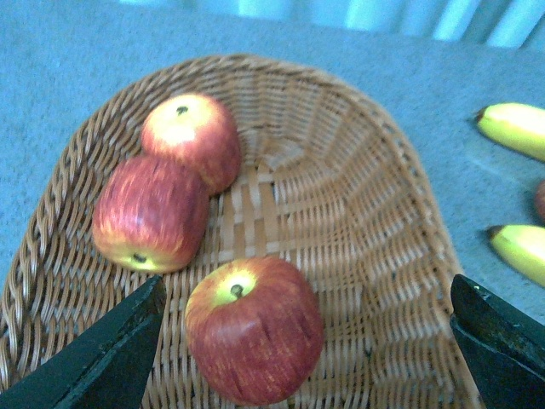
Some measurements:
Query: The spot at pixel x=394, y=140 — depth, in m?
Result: 0.241 meters
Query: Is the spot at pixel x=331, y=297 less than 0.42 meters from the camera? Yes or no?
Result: yes
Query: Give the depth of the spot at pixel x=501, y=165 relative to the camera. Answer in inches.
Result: 12.7 inches
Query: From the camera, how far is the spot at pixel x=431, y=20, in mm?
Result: 437 millimeters
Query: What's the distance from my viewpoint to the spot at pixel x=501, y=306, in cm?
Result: 8.3 centimeters
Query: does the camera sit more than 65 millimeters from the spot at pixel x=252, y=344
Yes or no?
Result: yes
